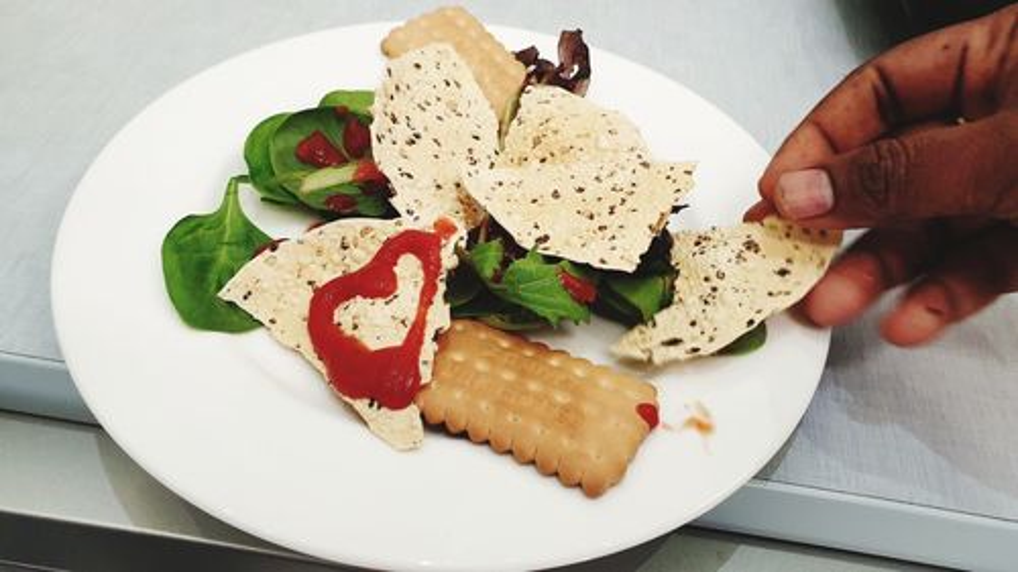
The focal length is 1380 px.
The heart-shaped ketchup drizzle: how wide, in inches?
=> The heart-shaped ketchup drizzle is roughly 1.4 inches across.
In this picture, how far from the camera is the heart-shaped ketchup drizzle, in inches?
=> The picture puts the heart-shaped ketchup drizzle at a depth of 16.8 inches.
